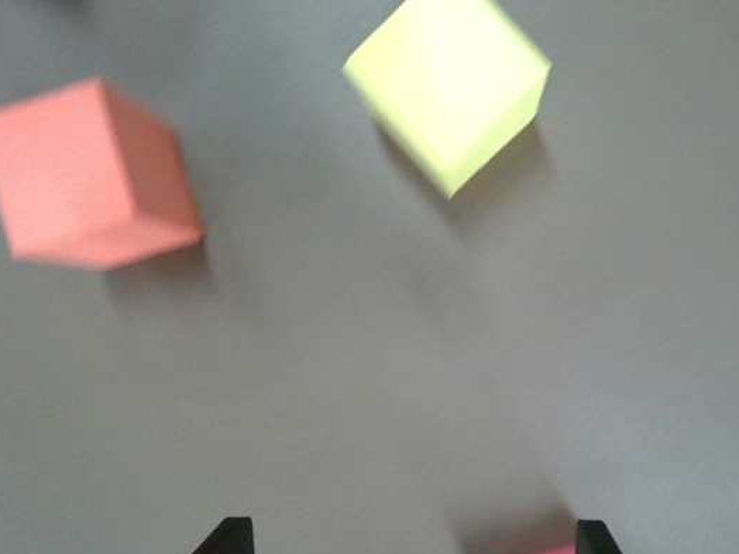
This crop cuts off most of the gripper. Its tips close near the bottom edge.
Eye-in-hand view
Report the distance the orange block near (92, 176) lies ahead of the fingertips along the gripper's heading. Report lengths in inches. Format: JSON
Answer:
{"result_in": 3.3}
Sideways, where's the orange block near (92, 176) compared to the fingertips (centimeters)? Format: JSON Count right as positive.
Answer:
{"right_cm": -14.6}
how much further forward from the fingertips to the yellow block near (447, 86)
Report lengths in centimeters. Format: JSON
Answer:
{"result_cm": 7.6}
